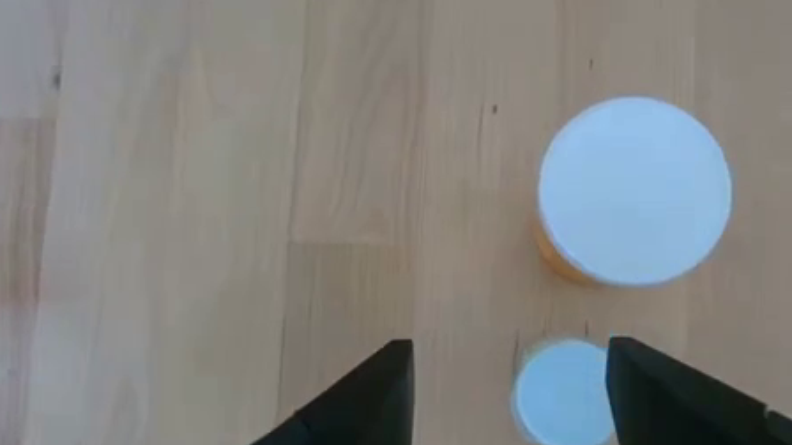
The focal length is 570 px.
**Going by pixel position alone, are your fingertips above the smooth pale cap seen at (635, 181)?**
no

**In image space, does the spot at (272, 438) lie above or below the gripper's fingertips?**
below

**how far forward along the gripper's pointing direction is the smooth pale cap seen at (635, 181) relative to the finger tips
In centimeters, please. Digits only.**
3.5

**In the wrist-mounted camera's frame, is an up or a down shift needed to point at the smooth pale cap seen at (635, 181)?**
up

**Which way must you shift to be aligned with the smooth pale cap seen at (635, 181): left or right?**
right

